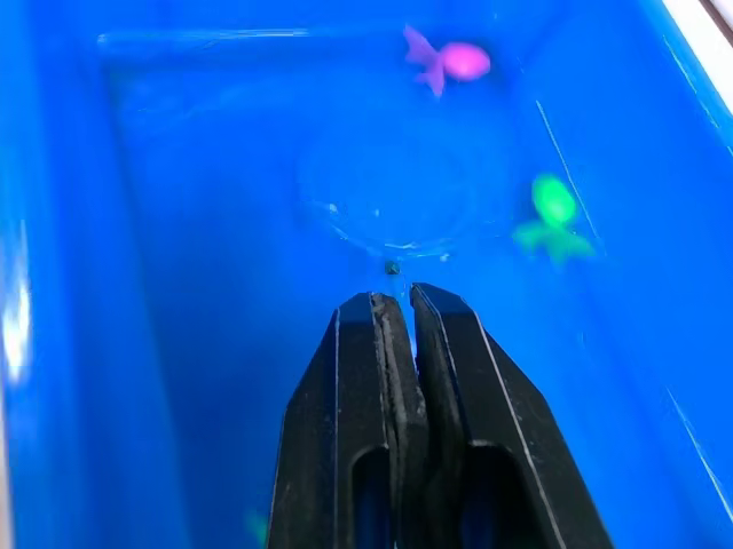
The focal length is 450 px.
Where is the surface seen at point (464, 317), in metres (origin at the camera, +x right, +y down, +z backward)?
(0.017, 0.008, -0.076)

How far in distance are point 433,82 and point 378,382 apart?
161mm

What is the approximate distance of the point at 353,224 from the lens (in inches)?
6.14

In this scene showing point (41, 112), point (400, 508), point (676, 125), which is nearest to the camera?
point (400, 508)

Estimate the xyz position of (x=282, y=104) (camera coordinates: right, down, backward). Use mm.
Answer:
(-32, -63, -170)

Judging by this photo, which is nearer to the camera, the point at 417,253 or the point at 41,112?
the point at 41,112

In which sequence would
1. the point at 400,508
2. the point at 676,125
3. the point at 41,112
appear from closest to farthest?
the point at 400,508, the point at 41,112, the point at 676,125

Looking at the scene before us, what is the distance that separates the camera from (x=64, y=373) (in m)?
0.073

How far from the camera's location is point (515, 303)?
161mm

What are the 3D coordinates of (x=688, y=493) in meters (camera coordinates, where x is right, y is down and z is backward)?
(0.106, 0.074, -0.145)

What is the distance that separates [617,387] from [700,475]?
3.4 cm

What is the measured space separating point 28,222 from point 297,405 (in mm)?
58

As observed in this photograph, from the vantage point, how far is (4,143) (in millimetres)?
79

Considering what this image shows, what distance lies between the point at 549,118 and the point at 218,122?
0.427 ft

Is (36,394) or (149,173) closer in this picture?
(36,394)

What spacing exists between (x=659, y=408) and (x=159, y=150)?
0.194 m

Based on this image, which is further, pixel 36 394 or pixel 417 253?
pixel 417 253

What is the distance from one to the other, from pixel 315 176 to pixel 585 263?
10.7 cm

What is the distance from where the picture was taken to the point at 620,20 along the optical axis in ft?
0.490

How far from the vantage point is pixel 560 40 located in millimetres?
171

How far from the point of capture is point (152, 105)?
15.9 centimetres

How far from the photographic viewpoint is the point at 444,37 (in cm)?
19.0

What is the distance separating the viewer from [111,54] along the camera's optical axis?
150mm
